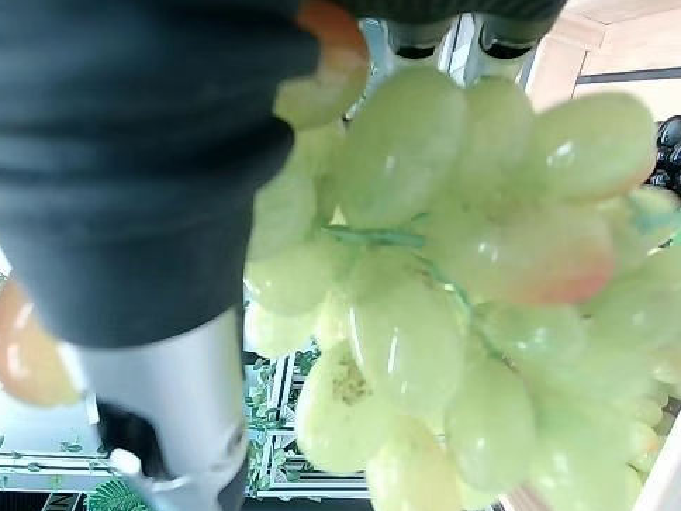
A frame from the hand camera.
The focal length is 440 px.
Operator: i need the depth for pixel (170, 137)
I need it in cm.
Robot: 5.0 cm
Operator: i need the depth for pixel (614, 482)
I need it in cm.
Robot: 11.1 cm
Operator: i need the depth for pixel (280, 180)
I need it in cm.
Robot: 9.8 cm
